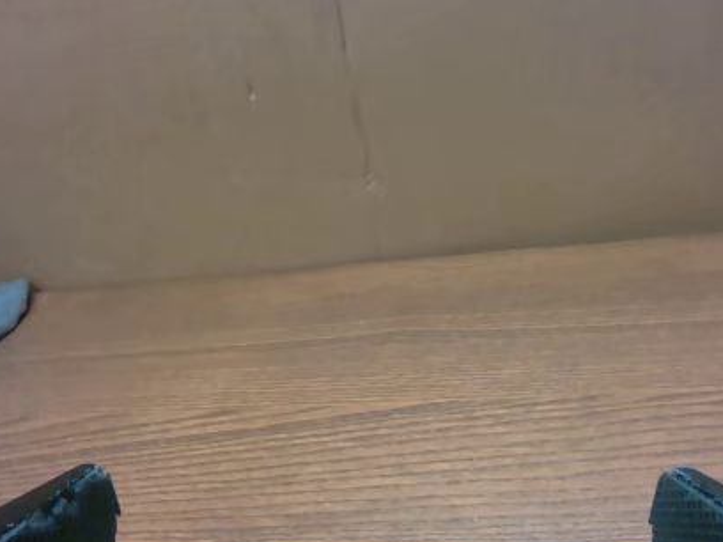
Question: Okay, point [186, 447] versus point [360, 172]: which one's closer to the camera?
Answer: point [186, 447]

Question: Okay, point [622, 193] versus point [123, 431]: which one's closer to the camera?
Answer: point [123, 431]

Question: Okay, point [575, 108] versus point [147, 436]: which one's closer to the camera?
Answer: point [147, 436]

